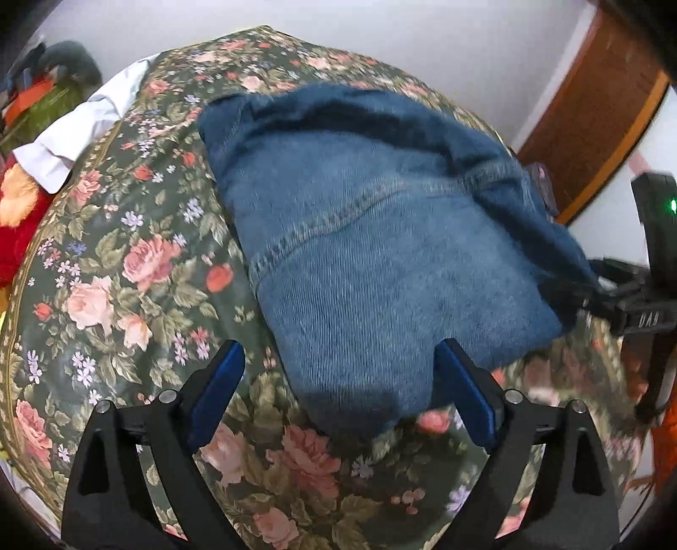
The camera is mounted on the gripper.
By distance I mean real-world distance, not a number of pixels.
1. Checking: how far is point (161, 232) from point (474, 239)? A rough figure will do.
28 centimetres
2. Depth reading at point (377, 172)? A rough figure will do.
16 centimetres
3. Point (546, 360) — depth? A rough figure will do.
16 centimetres
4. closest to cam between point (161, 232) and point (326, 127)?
Point (326, 127)
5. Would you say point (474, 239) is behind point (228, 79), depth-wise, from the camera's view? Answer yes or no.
No
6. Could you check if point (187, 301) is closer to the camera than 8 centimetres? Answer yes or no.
No
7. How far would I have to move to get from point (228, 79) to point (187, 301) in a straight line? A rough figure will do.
43 centimetres
